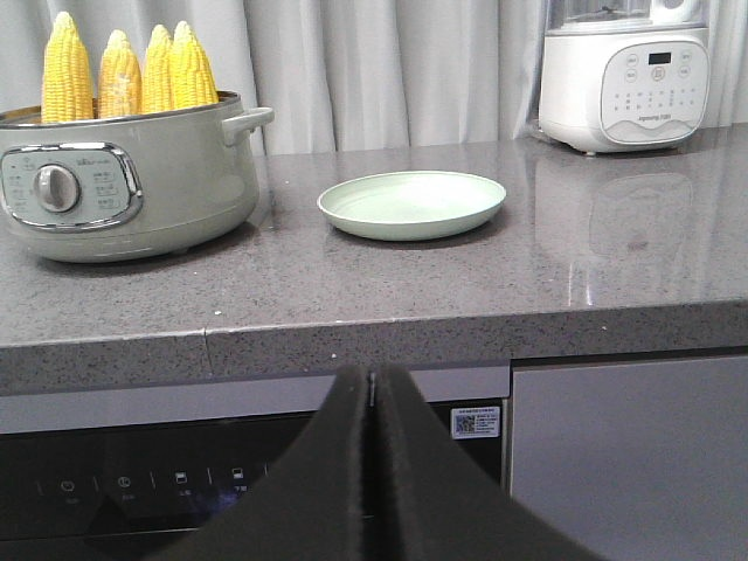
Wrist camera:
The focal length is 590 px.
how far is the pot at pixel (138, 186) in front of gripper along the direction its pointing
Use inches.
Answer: Approx. 15.4 in.
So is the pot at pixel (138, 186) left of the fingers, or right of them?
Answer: That's left.
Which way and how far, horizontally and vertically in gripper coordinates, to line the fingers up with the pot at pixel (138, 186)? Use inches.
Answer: You'd move 7.6 in to the left and 1.9 in down.
